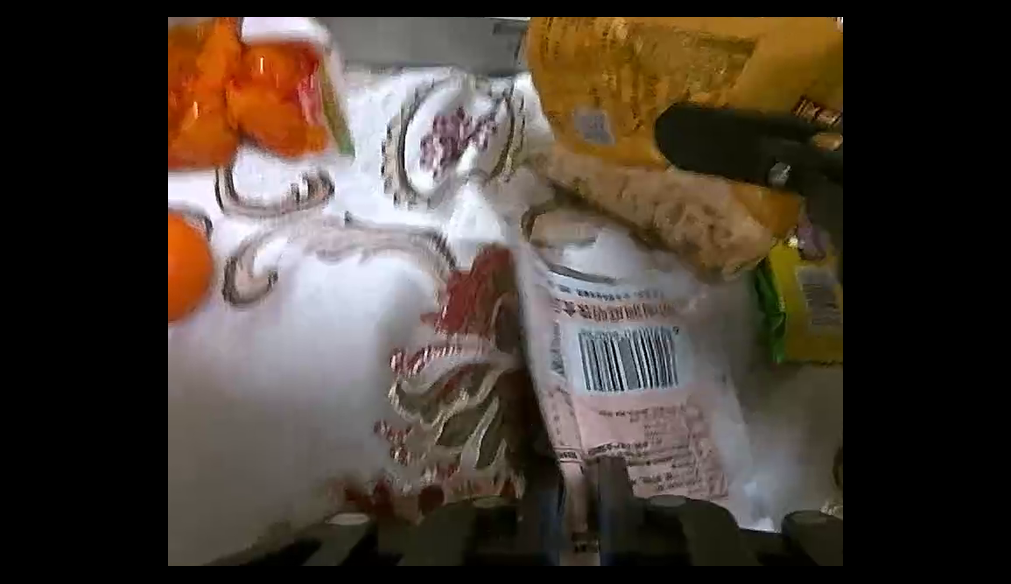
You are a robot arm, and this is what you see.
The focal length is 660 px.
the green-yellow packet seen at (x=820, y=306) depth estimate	206mm
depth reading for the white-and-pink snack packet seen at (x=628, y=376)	169mm
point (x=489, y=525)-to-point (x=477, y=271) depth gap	91mm
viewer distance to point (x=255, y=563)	79mm
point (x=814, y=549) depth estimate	76mm
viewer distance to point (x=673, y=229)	192mm
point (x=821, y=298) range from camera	207mm
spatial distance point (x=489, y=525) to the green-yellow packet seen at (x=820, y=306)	159mm
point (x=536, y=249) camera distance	194mm
